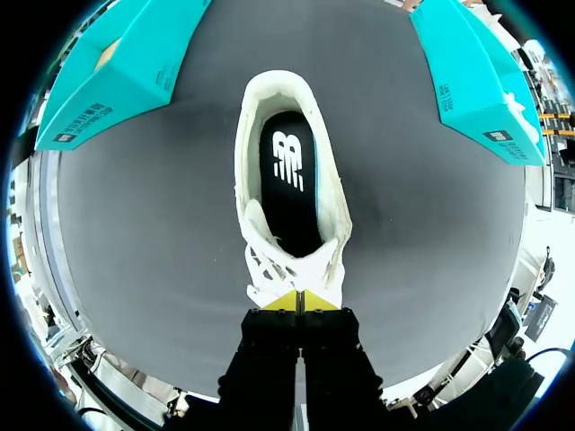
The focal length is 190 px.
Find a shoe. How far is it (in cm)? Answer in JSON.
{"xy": [294, 219], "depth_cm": 19.2}
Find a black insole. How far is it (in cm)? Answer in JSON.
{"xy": [286, 139], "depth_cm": 17.1}
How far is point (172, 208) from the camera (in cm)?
21.0
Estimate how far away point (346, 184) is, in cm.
22.6
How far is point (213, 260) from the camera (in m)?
0.229
